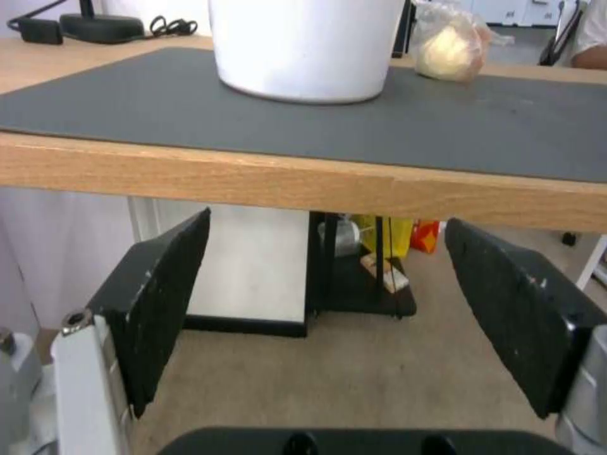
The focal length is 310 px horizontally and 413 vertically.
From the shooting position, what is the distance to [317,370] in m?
1.062

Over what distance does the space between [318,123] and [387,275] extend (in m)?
1.115

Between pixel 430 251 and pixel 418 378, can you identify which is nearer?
pixel 418 378

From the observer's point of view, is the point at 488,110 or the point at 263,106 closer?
the point at 263,106

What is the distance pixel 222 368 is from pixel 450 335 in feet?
2.893

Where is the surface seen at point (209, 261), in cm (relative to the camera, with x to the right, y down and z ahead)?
(-31.8, 8.5, 106.4)

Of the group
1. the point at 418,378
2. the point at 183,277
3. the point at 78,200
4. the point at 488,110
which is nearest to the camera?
the point at 183,277

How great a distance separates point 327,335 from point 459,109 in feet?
3.081

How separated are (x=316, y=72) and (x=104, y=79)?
22.8cm

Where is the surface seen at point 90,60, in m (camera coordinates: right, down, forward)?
(-0.287, -0.171, 0.413)

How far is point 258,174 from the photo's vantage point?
20.0 centimetres

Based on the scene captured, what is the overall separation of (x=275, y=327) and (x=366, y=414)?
1.268 feet

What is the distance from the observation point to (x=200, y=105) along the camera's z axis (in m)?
0.278

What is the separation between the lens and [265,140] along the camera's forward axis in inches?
8.81

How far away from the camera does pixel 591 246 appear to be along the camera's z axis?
3.057 ft

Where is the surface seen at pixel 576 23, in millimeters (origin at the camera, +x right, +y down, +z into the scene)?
(1585, -884, 1750)

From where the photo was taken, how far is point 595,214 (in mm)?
200

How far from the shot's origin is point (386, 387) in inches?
40.90

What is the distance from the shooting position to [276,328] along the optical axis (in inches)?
45.12

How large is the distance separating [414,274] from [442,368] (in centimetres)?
39.0

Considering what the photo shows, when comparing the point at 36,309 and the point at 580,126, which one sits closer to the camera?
the point at 580,126

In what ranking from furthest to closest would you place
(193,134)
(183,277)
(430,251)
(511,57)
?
1. (511,57)
2. (430,251)
3. (193,134)
4. (183,277)

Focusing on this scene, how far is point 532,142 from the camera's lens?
26.1 cm
